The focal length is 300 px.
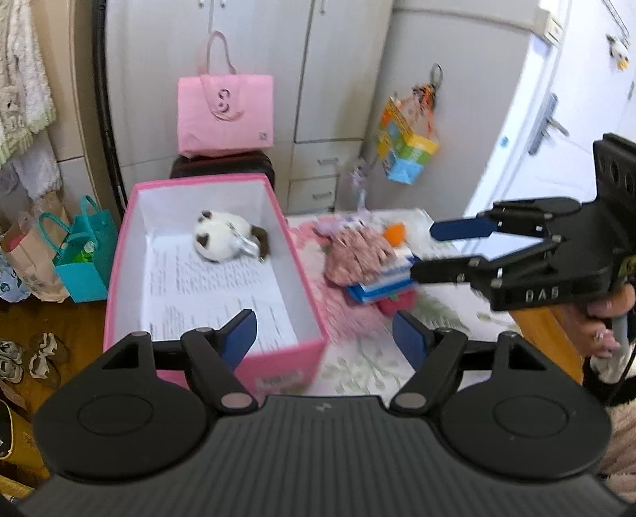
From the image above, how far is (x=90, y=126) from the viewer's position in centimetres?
84.2

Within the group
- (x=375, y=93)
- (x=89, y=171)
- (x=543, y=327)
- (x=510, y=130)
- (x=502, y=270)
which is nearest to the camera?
(x=502, y=270)

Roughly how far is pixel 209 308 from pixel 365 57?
111.8cm

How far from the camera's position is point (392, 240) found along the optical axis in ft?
1.659

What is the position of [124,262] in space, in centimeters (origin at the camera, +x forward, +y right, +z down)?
(28.8, -22.7, 2.0)

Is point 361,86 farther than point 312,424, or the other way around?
point 361,86

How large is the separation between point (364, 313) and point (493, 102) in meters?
0.704

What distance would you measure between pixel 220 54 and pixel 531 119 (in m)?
1.001

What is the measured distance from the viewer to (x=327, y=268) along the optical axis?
44.3 centimetres

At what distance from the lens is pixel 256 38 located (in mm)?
812

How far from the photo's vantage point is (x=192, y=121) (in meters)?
0.811

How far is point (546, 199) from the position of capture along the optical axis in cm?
19.4

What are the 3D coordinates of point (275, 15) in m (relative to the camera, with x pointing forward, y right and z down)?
(0.774, -0.154, -0.777)

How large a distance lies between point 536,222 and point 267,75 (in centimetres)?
93.0

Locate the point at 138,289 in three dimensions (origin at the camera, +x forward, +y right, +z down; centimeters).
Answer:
(33.3, -24.0, 5.8)

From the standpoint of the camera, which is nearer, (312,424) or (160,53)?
(312,424)

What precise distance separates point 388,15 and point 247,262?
113.3cm

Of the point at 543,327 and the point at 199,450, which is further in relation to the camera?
the point at 543,327

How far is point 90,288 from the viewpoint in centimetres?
77.1

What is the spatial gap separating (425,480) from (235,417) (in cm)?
3.9

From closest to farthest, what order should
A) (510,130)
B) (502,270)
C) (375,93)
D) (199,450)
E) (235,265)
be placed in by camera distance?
(199,450) < (502,270) < (235,265) < (510,130) < (375,93)

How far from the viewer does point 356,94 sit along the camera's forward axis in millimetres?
1133

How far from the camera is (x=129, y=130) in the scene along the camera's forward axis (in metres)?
0.816
